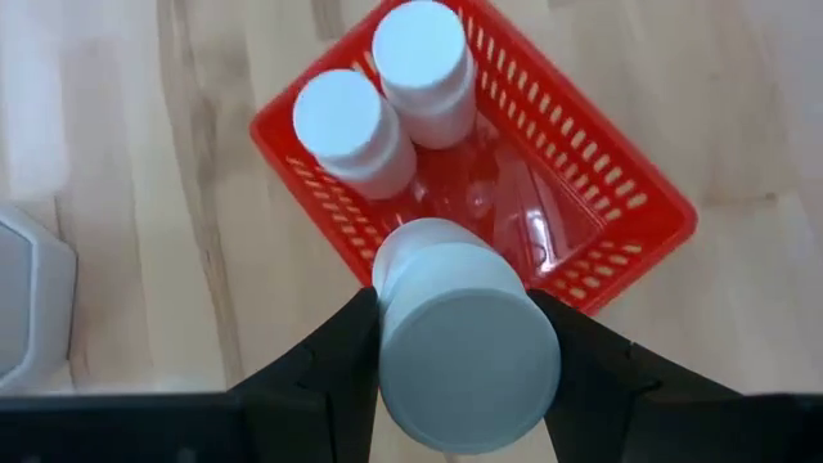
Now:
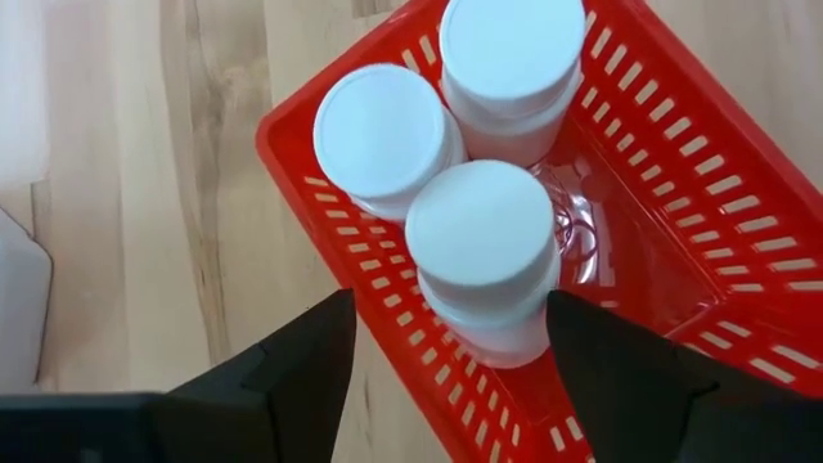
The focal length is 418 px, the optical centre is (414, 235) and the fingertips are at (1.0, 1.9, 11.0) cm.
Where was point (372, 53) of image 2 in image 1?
[330, 62]
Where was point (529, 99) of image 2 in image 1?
[435, 86]
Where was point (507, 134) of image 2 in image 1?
[429, 114]
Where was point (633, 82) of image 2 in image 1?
[518, 74]
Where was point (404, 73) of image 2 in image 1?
[352, 74]
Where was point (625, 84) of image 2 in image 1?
[514, 75]
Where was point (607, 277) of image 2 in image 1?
[519, 219]
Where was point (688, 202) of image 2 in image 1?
[567, 156]
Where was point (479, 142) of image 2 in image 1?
[411, 123]
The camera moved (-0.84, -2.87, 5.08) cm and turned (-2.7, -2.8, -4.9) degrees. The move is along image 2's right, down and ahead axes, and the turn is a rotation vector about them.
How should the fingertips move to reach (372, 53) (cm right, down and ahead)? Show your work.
Same point in image 1: (330, 62)
Lens distortion: small, but the parallax is too slight for a reliable depth
Estimated depth ≈ 13.0 cm
Right of the camera = (x - centre x) · depth / focal length = (372 - 414) · 13.0 / 418 = -1.3 cm
Down from the camera = (y - centre y) · depth / focal length = (53 - 235) · 13.0 / 418 = -5.7 cm
Offset = (right, down, depth) - fingertips = (-1.3, -5.7, 13.0) - (1.0, 1.9, 11.0) = (-2.3, -7.6, 2.0) cm
Between the fingers? no
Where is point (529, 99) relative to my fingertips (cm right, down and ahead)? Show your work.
Same point in image 1: (435, 86)
Lens distortion: small
Corrected for the turn = (435, 86) rotated by (2.7, 2.8, 4.9) degrees = (470, 66)
Parallax in x = 470 - 529 = -59 px
Pixels from centre = 470 - 414 = 56 px
Depth = (focal length · move right - pixels from centre · move ahead) / parallax = (418 · (-0.84) - 56 · 5.08) / (-59) = (-351.12 - 284.48) / (-59) = -635.6 / (-59) = 10.8 cm
Right of the camera = (x - centre x) · depth / focal length = (529 - 414) · 10.8 / 418 = 3.0 cm
Down from the camera = (y - centre y) · depth / focal length = (99 - 235) · 10.8 / 418 = -3.5 cm
Offset = (right, down, depth) - fingertips = (3.0, -3.5, 10.8) - (1.0, 1.9, 11.0) = (2.0, -5.4, -0.2) cm
Between the fingers? no
